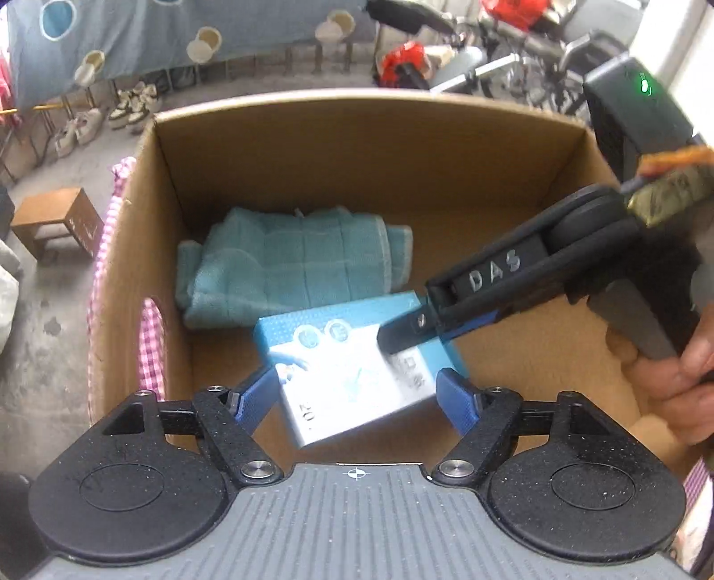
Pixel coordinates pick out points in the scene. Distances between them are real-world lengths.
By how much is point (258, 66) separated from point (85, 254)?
3.632 ft

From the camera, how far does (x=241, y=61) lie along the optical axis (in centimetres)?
118.1

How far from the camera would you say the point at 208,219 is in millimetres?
232

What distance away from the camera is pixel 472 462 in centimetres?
6.2

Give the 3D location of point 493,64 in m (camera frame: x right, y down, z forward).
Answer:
(0.390, -0.660, 0.741)

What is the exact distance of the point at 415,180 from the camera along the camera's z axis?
0.26m

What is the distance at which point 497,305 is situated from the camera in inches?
4.42

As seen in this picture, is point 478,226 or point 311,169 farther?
point 478,226

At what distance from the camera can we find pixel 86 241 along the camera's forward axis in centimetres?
68.1

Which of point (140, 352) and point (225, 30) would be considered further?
point (225, 30)

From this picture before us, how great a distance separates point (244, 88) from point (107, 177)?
27.66 inches

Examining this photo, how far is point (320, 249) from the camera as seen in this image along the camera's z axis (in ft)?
0.73

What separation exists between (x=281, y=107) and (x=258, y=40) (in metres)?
1.37

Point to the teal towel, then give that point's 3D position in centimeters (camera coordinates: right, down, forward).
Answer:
(286,263), at (-4.7, -2.0, 21.6)

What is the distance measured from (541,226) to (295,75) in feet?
5.24

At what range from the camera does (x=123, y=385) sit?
0.327ft

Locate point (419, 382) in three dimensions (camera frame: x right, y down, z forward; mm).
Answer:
(32, 45, 167)

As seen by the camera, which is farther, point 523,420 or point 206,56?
point 206,56

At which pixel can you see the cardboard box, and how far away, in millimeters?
[357,147], 220 millimeters
